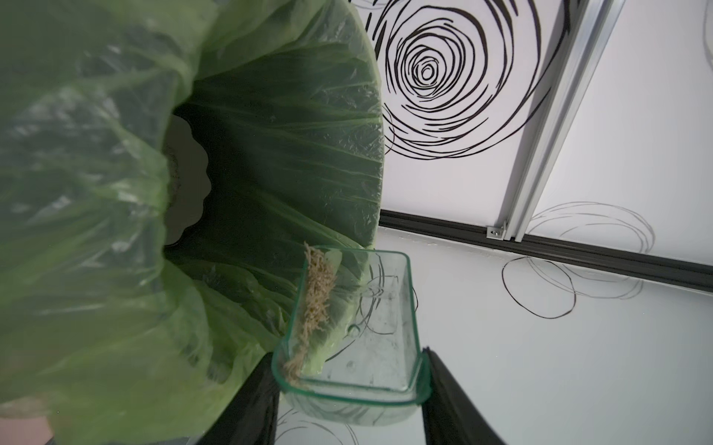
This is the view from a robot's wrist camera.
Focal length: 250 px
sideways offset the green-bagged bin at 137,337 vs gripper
left: 59 millimetres
